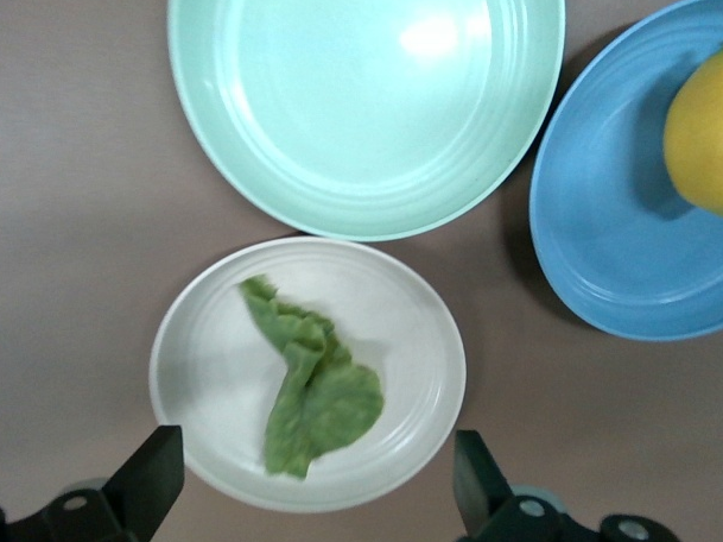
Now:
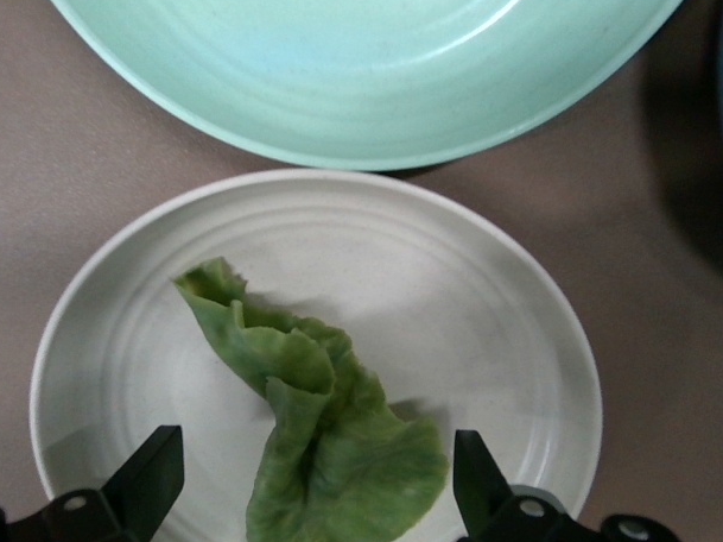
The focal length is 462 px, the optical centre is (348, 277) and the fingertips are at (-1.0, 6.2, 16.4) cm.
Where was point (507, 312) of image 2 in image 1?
[421, 316]
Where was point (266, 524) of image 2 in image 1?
[279, 425]
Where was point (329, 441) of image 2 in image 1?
[318, 380]
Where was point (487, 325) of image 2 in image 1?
[410, 321]
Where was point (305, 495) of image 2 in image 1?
[302, 411]
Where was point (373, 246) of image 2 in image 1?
[351, 274]
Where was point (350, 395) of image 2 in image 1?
[332, 354]
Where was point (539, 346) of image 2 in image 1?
[437, 336]
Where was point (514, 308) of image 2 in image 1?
[425, 315]
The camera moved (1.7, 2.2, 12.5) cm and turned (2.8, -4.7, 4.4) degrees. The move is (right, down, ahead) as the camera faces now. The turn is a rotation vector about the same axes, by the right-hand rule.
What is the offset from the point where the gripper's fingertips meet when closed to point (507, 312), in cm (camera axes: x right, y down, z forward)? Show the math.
Match in image 1: (421, 316)
Lens distortion: small
Corrected for the turn = (421, 316) rotated by (-2.8, 4.7, -4.4) degrees = (465, 332)
Parallax in x = 465 − 507 = -42 px
Pixels from centre = 465 − 348 = 117 px
Depth = (focal length × move right − pixels from centre × move ahead) / parallax = (462 × 1.7 − 117 × 12.5) / (-42) = (785.4 − 1462.5) / (-42) = -677.1 / (-42) = 16.1 cm
Right of the camera = (x − centre x) × depth / focal length = (507 − 348) × 16.1 / 462 = 5.5 cm
Down from the camera = (y − centre y) × depth / focal length = (312 − 277) × 16.1 / 462 = 1.2 cm
Offset = (right, down, depth) − fingertips = (5.5, 1.2, 16.1) − (-1.0, 6.2, 16.4) = (6.5, -5.0, -0.3) cm
Is that point where the fingertips would close? no
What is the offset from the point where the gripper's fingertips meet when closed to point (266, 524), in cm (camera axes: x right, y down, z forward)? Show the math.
Match in image 1: (279, 425)
Lens distortion: small
Corrected for the turn = (279, 425) rotated by (-2.8, 4.7, -4.4) degrees = (329, 452)
Parallax in y = 452 − 524 = -72 px
Pixels from centre = 452 − 277 = 175 px
Depth = (focal length × move down − pixels from centre × move ahead) / parallax = (462 × 2.2 − 175 × 12.5) / (-72) = (1016.4 − 2187.5) / (-72) = -1171.1 / (-72) = 16.3 cm
Right of the camera = (x − centre x) × depth / focal length = (266 − 348) × 16.3 / 462 = -2.9 cm
Down from the camera = (y − centre y) × depth / focal length = (524 − 277) × 16.3 / 462 = 8.7 cm
Offset = (right, down, depth) − fingertips = (-2.9, 8.7, 16.3) − (-1.0, 6.2, 16.4) = (-1.9, 2.5, -0.1) cm
Is that point where the fingertips would close? no
